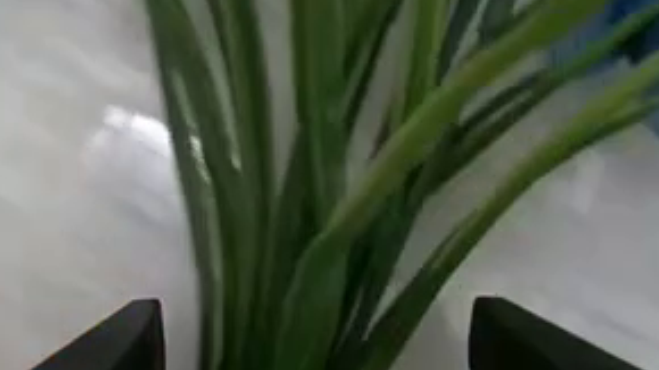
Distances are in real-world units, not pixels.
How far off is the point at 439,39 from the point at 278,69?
3.0cm

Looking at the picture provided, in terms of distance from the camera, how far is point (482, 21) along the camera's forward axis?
0.454 ft

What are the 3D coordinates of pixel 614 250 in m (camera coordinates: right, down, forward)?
(0.049, 0.012, 0.133)

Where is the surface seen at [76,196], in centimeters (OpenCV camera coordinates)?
(-4.4, 0.2, 12.5)

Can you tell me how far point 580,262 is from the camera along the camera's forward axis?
5.20 inches

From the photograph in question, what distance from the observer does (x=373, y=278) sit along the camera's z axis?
0.13m

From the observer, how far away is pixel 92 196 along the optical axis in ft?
0.41

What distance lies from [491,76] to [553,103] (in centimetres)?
1.4

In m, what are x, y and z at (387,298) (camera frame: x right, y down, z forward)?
(0.010, 0.020, 0.128)

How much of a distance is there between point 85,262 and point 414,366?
59mm

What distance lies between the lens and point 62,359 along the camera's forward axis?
78mm

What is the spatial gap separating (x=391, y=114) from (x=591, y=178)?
37mm

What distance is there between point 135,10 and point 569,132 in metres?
0.08

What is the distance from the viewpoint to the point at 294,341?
0.12 m

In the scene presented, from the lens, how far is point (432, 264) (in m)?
0.13

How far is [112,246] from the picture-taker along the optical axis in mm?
124

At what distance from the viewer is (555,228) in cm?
13.3

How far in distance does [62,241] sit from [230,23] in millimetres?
49
